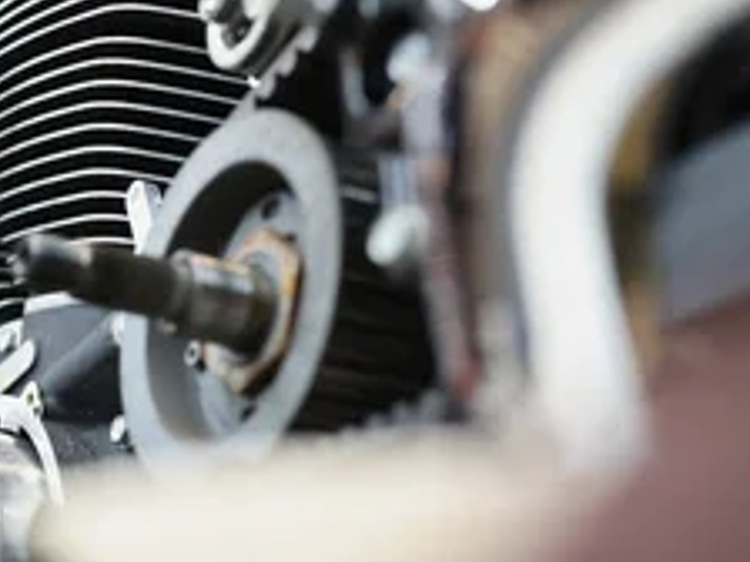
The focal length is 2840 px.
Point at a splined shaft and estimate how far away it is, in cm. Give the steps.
Pixel: (159, 289)
Endpoints: (18, 255), (276, 312)
Size in the image = sqrt((276 - 18)**2 + (312 - 255)**2) = 264 px
Physical size ~ 10.2 cm
Depth = focal length * physical size / size in the image = 2840 * 10.2 / 264 = 109.7 cm
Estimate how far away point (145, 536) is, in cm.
84.9
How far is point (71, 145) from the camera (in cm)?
133.2
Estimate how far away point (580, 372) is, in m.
0.88
